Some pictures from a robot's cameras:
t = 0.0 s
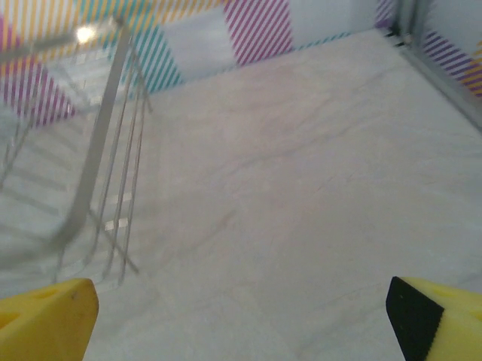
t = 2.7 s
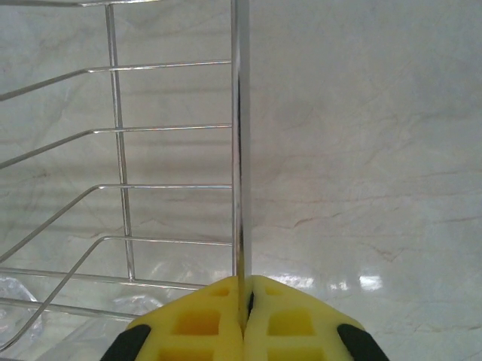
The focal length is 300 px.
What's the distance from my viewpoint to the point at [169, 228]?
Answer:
Approximately 19cm.
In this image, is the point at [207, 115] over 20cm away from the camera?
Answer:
No.
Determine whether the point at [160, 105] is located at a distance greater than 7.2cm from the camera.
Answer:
Yes.
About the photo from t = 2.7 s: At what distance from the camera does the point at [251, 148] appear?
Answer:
Approximately 17cm.
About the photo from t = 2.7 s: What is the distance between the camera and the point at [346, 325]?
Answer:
Approximately 6cm.
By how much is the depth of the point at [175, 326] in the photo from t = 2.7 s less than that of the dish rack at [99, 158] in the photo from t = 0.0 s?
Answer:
14cm.
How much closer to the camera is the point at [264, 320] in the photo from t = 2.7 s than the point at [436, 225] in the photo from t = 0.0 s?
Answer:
16cm.
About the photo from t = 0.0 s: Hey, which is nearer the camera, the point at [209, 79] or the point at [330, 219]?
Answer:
The point at [330, 219].
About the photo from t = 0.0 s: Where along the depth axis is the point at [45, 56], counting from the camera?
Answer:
Approximately 40cm.
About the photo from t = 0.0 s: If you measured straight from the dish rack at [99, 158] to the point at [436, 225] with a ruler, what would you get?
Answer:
Approximately 26cm.
